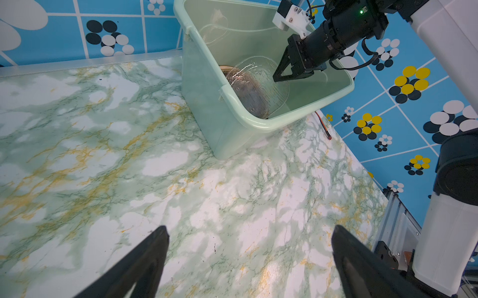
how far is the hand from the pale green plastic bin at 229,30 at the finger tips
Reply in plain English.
The straight-line distance between the gripper tips and the pale green plastic bin at 229,30 is 37.8 centimetres.
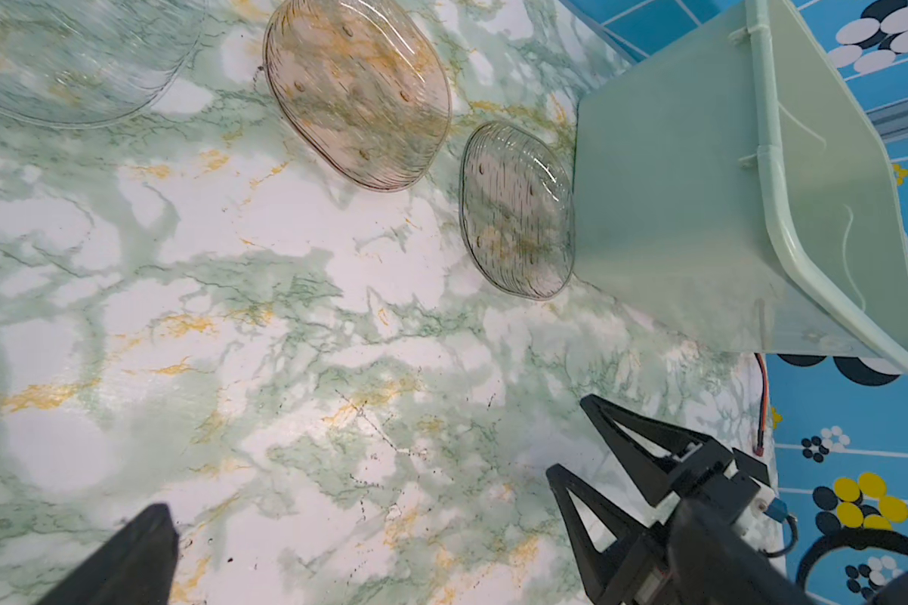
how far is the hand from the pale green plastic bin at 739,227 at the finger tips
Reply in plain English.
The straight-line distance between the gripper tips and the pale green plastic bin at 739,227 is 36.4 centimetres.
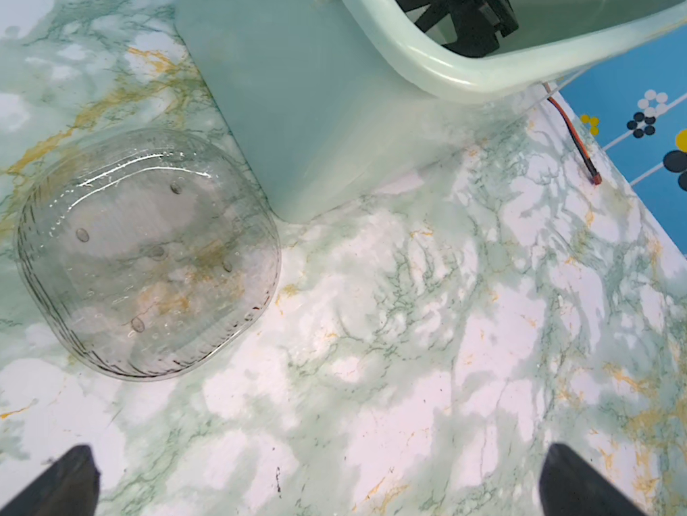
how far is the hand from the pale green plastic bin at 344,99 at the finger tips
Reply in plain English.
The straight-line distance between the gripper tips and the pale green plastic bin at 344,99 is 16.7 centimetres.
